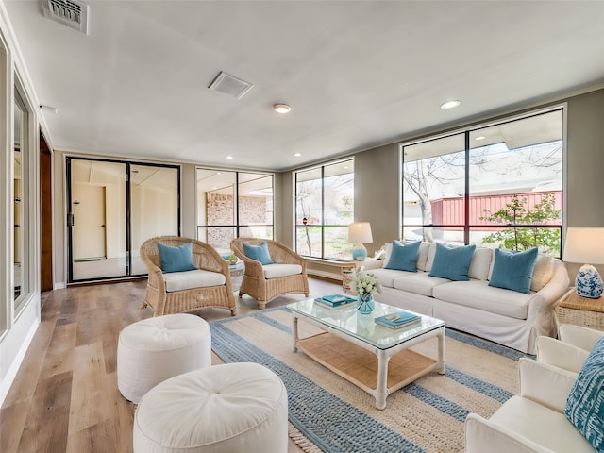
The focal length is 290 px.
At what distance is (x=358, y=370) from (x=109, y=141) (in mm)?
4921

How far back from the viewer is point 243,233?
22.8 ft

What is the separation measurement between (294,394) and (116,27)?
8.89 feet

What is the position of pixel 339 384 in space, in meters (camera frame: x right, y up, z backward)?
(0.26, -1.11, -2.05)

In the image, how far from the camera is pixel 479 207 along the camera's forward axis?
12.6ft

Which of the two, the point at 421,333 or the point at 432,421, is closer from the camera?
the point at 432,421

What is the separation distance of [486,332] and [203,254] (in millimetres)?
3453

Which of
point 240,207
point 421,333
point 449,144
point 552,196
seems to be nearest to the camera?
point 421,333

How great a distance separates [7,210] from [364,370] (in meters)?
2.77

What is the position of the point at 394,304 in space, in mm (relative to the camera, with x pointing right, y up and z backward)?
(1149, -963, -3613)

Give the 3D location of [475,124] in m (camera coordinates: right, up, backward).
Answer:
(2.22, 1.31, -3.75)

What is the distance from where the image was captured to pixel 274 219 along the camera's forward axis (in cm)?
730

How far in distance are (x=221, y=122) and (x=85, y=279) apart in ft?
13.6

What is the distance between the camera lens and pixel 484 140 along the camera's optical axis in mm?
3779

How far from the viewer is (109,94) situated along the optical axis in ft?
9.62

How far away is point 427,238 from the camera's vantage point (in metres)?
4.46

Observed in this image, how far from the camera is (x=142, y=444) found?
1.07 metres

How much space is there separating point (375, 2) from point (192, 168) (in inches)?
210

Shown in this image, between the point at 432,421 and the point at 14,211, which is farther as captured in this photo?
the point at 14,211

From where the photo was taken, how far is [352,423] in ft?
5.45

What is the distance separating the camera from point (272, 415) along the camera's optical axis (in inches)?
46.3

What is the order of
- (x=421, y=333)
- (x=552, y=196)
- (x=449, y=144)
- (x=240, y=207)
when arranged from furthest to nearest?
(x=240, y=207) → (x=449, y=144) → (x=552, y=196) → (x=421, y=333)
